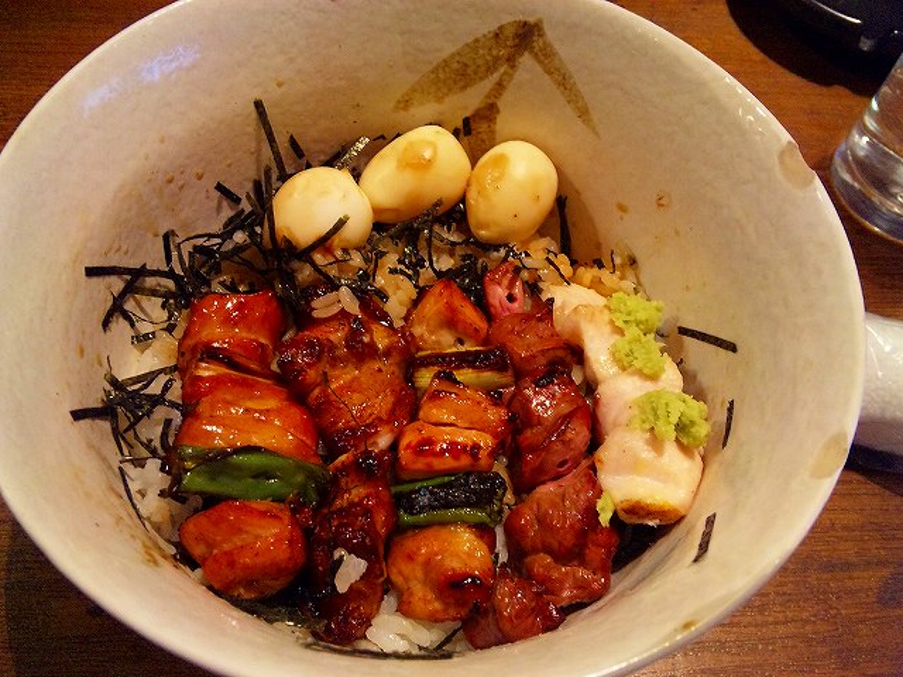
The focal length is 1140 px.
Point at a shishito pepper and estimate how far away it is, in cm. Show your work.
Position in the image: (249, 474)
Edges: (177, 467), (328, 483)
Apparent size = sqrt((328 - 177)^2 + (483 - 467)^2) = 152 px
Physical size: about 3.9 cm
Distance = focal length * physical size / apparent size = 1140 * 3.9 / 152 = 29.2 cm
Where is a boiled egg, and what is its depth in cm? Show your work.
Position in the image: (416, 174)
Edges: (370, 199), (463, 148)
Apparent size = sqrt((463 - 370)^2 + (199 - 148)^2) = 106 px
Physical size: about 3.3 cm
Distance = focal length * physical size / apparent size = 1140 * 3.3 / 106 = 35.5 cm
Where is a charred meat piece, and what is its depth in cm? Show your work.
Position in the image: (356, 536)
Edges: (339, 643), (364, 450)
Apparent size = sqrt((364 - 339)^2 + (643 - 450)^2) = 195 px
Physical size: about 5.0 cm
Distance = focal length * physical size / apparent size = 1140 * 5.0 / 195 = 29.2 cm
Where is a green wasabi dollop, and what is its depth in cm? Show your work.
Position in the image: (672, 416)
Edges: (634, 405), (710, 429)
Apparent size = sqrt((710 - 634)^2 + (429 - 405)^2) = 80 px
Physical size: about 2.2 cm
Distance = focal length * physical size / apparent size = 1140 * 2.2 / 80 = 31.4 cm
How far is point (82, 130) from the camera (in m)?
0.31
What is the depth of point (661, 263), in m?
0.35
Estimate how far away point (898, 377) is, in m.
0.36
